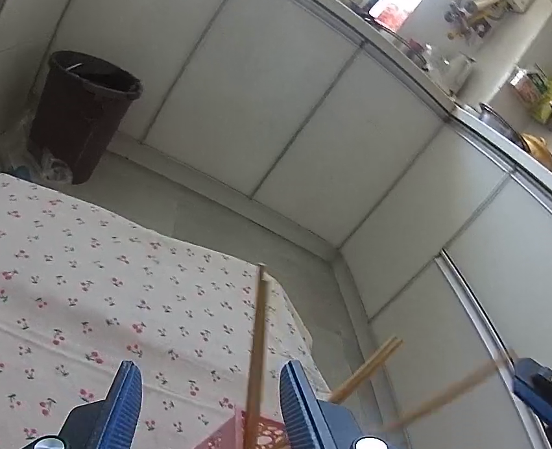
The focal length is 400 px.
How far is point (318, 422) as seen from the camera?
8.9cm

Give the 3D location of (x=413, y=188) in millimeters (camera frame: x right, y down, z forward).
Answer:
(465, -127, 1293)

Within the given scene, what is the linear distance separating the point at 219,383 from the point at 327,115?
0.99 metres

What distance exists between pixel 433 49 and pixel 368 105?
0.64m

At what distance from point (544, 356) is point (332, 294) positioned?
2.659ft

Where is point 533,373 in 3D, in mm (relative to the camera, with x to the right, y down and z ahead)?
(175, 89, 211)

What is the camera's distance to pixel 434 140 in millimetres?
1300

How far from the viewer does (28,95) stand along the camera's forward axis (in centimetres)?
95.0

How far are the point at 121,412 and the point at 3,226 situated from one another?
414mm

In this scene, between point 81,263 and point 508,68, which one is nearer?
point 81,263

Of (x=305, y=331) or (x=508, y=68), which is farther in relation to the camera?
(x=508, y=68)

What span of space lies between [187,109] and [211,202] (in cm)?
34.1

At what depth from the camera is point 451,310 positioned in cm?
95.3

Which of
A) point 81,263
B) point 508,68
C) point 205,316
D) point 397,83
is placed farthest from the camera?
point 508,68

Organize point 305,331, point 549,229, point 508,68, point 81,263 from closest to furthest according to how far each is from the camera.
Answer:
point 81,263, point 305,331, point 549,229, point 508,68

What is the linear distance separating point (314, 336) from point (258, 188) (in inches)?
20.53

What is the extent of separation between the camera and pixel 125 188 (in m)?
1.11

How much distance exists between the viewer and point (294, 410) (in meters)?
0.10

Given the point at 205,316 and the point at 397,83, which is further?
the point at 397,83

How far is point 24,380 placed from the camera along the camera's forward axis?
0.28m

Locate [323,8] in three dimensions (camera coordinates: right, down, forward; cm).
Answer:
(15.7, -62.9, 104.3)

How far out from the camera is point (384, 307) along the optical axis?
117.4cm

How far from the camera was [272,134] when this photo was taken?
1.24 metres
